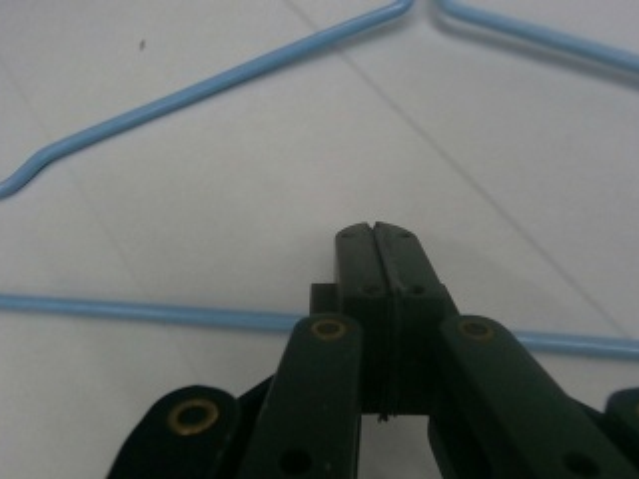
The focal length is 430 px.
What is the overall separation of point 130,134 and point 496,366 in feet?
0.428

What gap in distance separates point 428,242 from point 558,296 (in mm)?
35

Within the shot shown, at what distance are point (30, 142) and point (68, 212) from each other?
1.26 inches

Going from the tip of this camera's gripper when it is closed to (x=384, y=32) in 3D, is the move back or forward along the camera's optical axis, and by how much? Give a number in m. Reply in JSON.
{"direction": "forward", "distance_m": 0.024}

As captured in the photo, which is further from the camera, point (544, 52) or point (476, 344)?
point (544, 52)

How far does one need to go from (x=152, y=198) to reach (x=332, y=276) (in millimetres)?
62

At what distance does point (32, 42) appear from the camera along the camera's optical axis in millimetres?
161

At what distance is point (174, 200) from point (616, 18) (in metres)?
0.142

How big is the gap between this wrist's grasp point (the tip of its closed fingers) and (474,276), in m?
0.029

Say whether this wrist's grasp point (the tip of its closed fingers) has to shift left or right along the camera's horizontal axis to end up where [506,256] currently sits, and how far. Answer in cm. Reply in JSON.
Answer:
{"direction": "right", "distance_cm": 3.7}

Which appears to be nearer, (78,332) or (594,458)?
(594,458)

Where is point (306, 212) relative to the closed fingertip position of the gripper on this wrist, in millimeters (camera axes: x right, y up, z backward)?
(-16, 16, -14)

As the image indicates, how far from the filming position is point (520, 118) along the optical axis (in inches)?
4.78

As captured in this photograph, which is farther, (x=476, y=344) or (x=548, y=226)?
(x=548, y=226)

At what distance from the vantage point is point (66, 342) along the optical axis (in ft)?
0.421

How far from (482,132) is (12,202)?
150mm

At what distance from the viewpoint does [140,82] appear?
5.81 inches

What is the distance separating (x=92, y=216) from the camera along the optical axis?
0.452ft

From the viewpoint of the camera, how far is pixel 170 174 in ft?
0.448

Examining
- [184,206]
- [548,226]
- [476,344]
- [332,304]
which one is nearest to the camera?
[476,344]

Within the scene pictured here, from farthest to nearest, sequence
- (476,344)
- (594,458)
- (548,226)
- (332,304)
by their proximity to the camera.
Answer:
1. (548,226)
2. (332,304)
3. (476,344)
4. (594,458)

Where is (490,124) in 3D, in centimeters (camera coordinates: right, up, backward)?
(4.9, 3.3, -12.3)

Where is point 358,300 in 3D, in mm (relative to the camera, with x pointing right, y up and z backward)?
(7, -11, -76)

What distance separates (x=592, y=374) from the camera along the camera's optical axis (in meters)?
0.102

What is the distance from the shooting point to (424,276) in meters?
0.081

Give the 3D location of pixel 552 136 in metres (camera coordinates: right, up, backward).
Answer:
(0.065, 0.029, -0.118)

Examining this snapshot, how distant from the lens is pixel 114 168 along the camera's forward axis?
0.141 m
